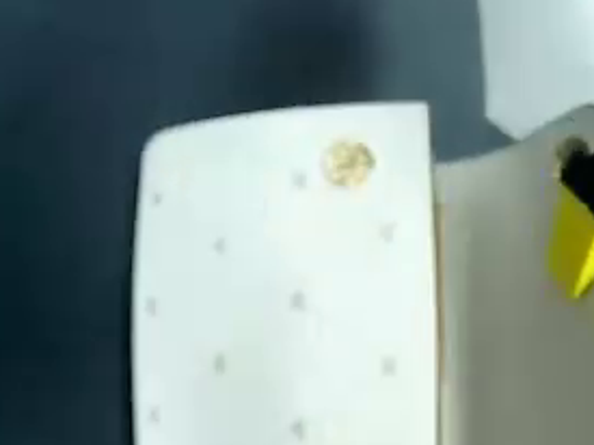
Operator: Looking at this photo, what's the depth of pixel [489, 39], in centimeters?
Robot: 46.8 cm
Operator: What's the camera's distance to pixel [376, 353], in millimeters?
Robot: 160 mm
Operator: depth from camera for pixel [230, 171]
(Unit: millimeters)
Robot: 208 mm
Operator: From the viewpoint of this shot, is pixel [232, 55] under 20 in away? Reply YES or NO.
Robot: YES
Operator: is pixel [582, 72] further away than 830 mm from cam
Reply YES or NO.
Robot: NO
